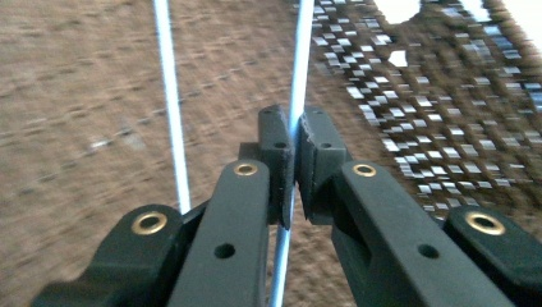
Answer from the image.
* **depth order point [95, 155] vs point [297, 152] - farther:** Point [95, 155]
* **lens-to-point [330, 259] distance:** 7.6 in
* **point [540, 95] depth from viewpoint:** 5.6 in
